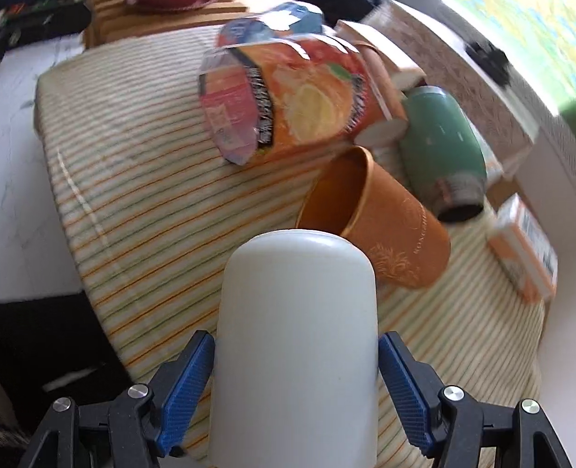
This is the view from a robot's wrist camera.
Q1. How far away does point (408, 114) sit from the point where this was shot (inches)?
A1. I'd say 9.2 in.

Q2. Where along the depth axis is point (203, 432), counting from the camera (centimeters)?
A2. About 12.1 cm from the camera.

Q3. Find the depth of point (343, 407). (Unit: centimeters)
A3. Somewhere near 8.3 cm.

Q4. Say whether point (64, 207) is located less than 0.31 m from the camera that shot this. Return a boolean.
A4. true

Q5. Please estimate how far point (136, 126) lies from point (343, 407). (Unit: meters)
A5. ~0.221 m

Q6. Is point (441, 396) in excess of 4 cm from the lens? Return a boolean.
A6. true

